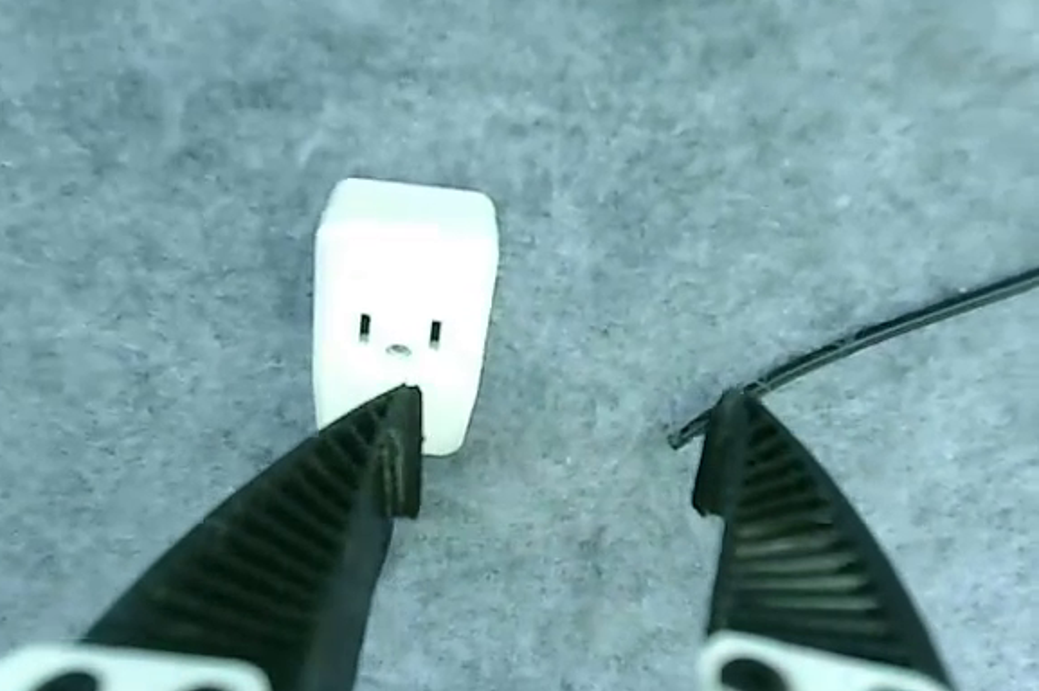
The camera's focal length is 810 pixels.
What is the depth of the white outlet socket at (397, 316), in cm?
13.4
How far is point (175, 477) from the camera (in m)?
0.178
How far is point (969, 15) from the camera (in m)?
0.130
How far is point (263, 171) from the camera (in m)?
0.143
